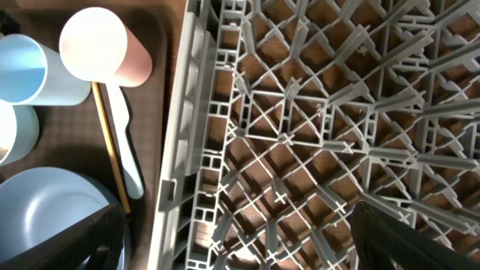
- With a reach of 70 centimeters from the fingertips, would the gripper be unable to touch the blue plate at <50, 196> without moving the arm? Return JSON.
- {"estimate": false}
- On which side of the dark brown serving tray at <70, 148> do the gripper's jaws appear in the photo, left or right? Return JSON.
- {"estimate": "right"}
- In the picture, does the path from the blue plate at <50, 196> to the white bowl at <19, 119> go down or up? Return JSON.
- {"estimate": "up"}
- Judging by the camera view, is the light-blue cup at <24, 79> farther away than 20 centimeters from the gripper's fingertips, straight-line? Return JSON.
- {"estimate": true}
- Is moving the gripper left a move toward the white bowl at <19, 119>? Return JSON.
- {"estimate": true}
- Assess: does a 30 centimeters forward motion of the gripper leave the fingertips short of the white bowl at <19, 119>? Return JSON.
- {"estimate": false}
